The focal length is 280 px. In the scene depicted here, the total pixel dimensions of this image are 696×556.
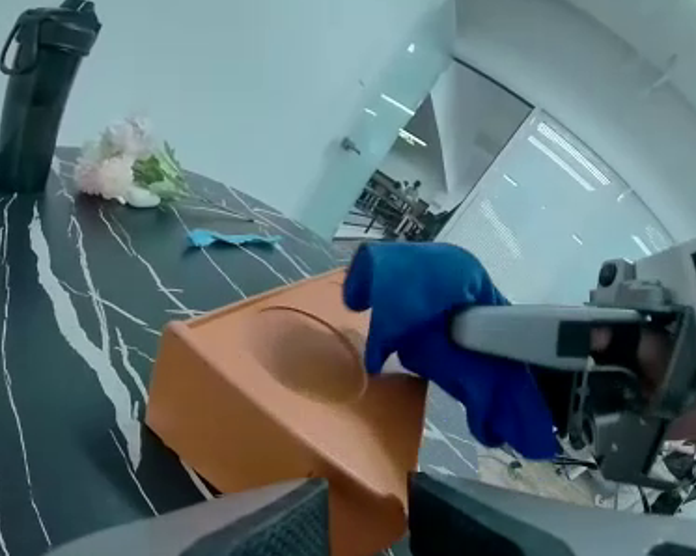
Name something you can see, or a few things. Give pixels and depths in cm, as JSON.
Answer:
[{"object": "cloth", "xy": [433, 327], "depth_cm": 15.3}]

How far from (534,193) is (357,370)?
9.490 feet

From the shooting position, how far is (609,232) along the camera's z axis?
2.040 m

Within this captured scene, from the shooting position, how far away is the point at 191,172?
0.587m

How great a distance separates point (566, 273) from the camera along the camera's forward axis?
2.238m

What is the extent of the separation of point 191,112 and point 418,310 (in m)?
1.363

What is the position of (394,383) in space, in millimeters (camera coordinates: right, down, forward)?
(32, 72, 182)

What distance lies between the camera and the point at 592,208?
209.9 cm

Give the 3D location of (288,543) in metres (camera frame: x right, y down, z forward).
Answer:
(-0.020, 0.082, 0.063)

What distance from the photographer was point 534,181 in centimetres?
232.5

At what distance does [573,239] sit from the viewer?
2.197 metres

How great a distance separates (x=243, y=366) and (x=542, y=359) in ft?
0.486

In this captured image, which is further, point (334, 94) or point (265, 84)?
point (334, 94)

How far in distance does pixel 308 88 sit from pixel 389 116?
1045mm

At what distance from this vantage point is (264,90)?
1290mm

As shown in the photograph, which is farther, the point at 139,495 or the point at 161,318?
the point at 161,318

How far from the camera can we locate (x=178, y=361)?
0.363 ft

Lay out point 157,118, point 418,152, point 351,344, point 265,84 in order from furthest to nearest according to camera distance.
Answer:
point 418,152
point 265,84
point 157,118
point 351,344
